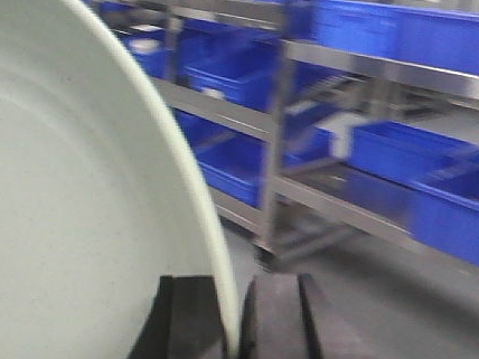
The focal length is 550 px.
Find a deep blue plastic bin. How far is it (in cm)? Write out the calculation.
Position in the image: (356, 26)
Edges: (314, 23), (396, 32)
Size in pixels = √((396 - 314)² + (32 - 23)²) = 82 px
Real size ≈ 29.2 cm
Depth = focal length × real size / size in pixels = 550 × 29.2 / 82 = 195.9 cm
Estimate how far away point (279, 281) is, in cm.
11.0
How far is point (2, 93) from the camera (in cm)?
15.1
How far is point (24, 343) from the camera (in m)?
0.149
